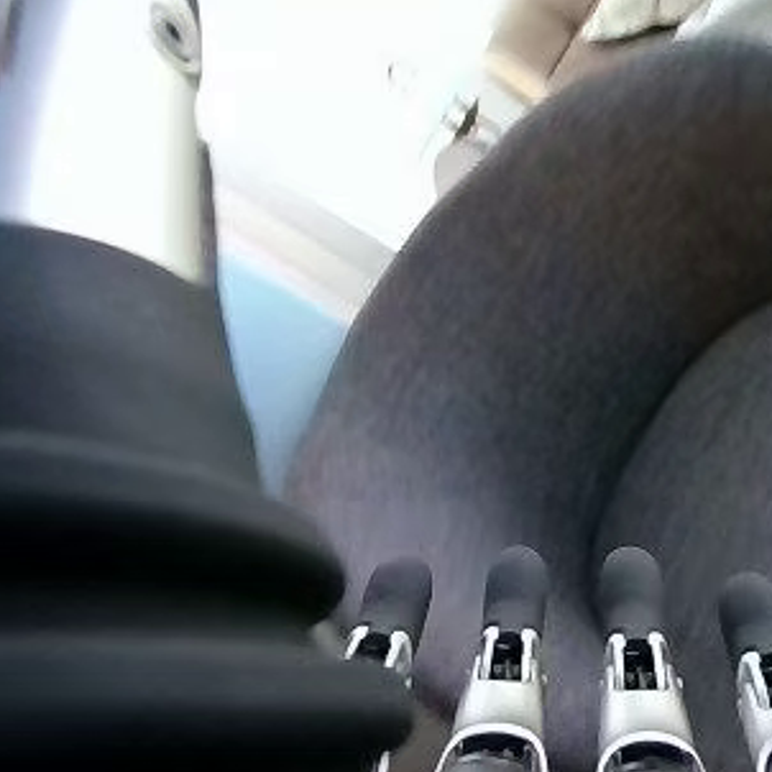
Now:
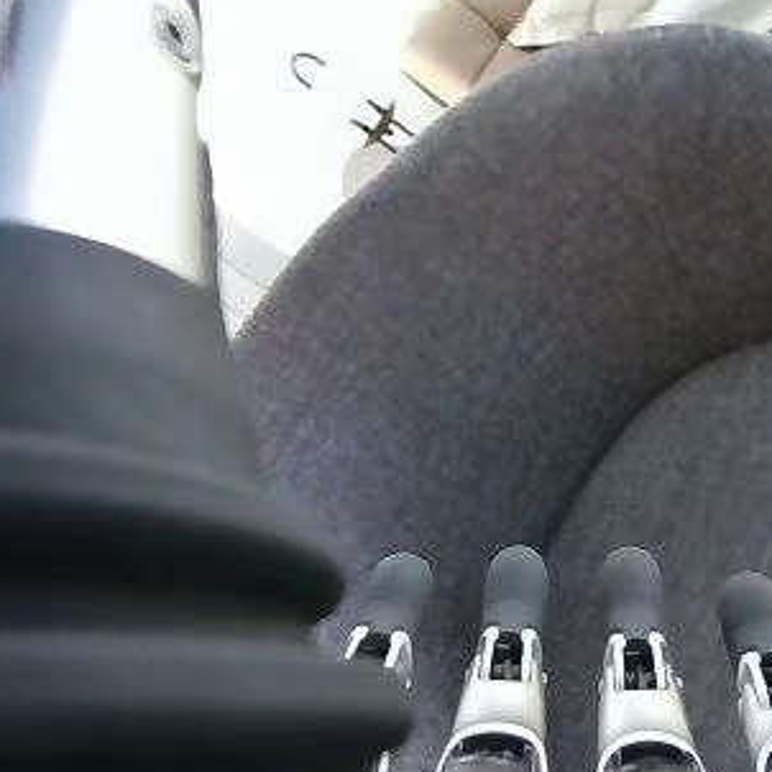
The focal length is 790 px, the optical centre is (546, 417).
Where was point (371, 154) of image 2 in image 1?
[459, 151]
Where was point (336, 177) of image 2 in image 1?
[429, 173]
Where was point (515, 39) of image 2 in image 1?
[585, 34]
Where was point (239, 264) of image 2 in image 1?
[350, 261]
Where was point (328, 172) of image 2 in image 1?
[421, 168]
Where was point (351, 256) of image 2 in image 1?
[451, 237]
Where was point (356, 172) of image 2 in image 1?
[446, 168]
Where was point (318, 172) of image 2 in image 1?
[410, 169]
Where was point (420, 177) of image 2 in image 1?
[503, 171]
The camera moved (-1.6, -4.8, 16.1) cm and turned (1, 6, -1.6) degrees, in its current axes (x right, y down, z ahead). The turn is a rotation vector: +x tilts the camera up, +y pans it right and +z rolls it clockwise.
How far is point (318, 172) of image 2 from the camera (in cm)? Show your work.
In image 1: (410, 169)
Lens distortion: small
With the camera's turn undone = (410, 169) rotated by (-1, -6, 1.6) degrees = (331, 174)
Parallax in x = 331 - 318 = 13 px
Pixels from centre = 331 - 546 = -215 px
Depth = (focal length * move right - pixels from centre * move ahead) / parallax = (790 * (-1.6) - (-215) * 16.1) / 13 = (-1264 - (-3461.5)) / 13 = 2197.5 / 13 = 169.0 cm
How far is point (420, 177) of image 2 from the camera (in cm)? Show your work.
In image 1: (503, 171)
Lens distortion: small
With the camera's turn undone = (503, 171) rotated by (-1, -6, 1.6) degrees = (426, 181)
Parallax in x = 426 - 420 = 6 px, too small to triangulate
Depth by eye: about 79.7 cm
